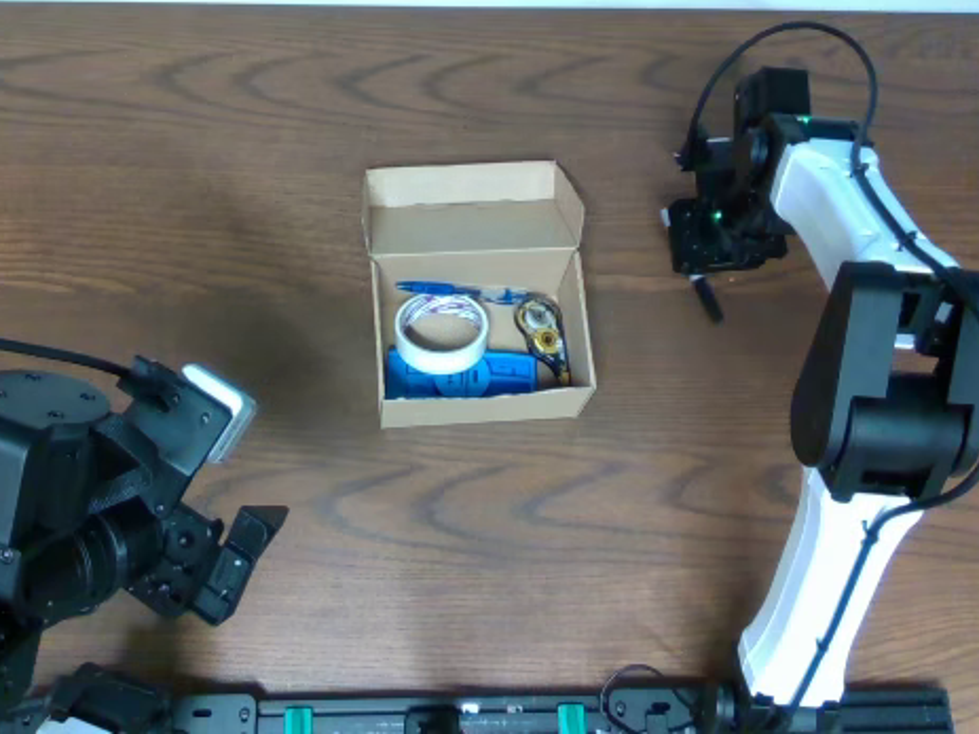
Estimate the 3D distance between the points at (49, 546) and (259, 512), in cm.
12.8
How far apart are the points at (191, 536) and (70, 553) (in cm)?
7.0
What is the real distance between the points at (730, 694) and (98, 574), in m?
0.479
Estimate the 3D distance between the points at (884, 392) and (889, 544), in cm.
11.4
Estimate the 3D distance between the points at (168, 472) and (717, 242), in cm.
55.5
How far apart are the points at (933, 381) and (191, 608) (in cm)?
44.9
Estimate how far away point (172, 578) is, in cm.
51.9
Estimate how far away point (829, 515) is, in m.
0.589
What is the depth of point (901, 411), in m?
0.554
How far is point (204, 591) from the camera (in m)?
0.538
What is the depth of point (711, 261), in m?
0.885
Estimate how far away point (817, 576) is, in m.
0.618
